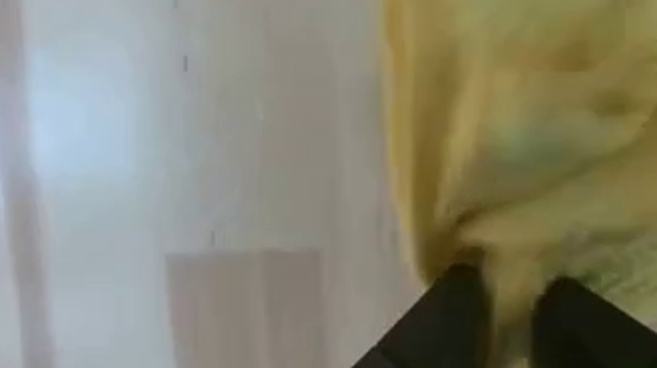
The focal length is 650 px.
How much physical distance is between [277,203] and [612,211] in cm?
6.8

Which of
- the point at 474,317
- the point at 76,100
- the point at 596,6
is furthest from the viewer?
the point at 76,100

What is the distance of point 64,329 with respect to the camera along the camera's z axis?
0.165 metres

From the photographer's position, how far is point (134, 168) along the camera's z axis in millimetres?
154

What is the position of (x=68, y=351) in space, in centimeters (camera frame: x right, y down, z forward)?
(-6.0, 4.0, 16.5)

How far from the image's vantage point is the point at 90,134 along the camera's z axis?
0.519 ft

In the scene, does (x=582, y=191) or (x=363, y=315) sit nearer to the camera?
(x=582, y=191)

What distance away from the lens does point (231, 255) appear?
14.5cm

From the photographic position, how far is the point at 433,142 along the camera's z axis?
0.385ft

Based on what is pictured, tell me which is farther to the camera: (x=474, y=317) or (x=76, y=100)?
(x=76, y=100)

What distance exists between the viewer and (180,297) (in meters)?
0.152

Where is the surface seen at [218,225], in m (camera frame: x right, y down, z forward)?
(-0.023, 0.009, 0.146)

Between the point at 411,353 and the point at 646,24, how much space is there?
0.223 feet

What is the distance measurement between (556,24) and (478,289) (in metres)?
0.049

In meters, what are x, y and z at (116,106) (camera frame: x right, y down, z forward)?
(-0.047, -0.018, 0.155)

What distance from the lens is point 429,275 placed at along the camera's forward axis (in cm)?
12.0

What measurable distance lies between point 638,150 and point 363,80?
0.179 ft

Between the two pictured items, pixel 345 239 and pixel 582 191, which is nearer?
pixel 582 191

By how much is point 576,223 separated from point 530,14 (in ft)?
0.122

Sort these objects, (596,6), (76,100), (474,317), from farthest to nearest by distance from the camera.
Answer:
(76,100)
(596,6)
(474,317)

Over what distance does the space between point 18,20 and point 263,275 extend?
85 millimetres

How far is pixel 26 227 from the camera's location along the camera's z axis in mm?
168

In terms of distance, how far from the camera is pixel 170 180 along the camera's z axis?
0.494ft
